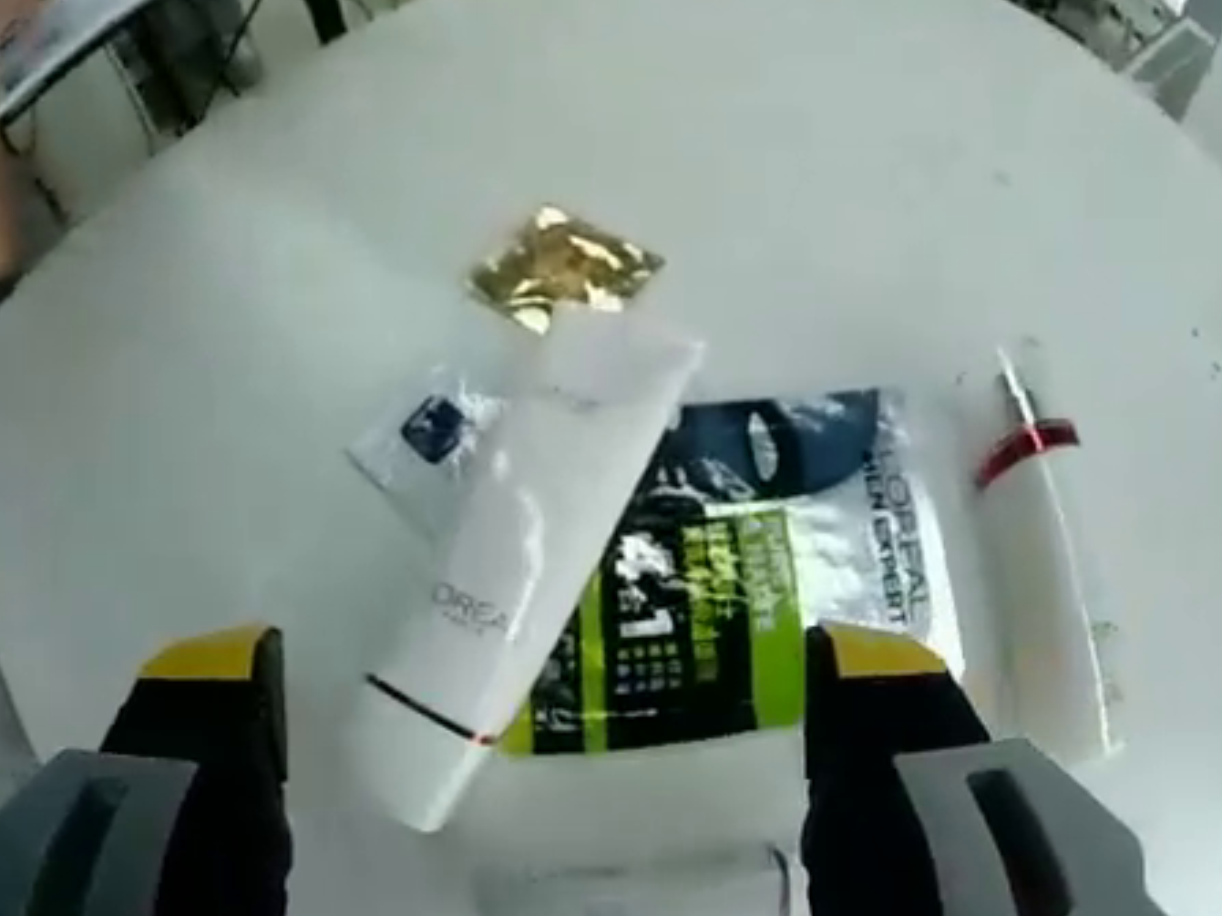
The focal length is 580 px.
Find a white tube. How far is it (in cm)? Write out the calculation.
Position in the image: (561, 463)
Endpoints: (452, 533), (578, 598)
Apparent size = √((578 - 452)² + (598 - 533)²) = 142 px
Real size ≈ 4.3 cm
Depth = focal length × real size / apparent size = 580 × 4.3 / 142 = 17.6 cm
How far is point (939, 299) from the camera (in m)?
0.23
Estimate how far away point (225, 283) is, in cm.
26.6
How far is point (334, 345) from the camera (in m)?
0.24
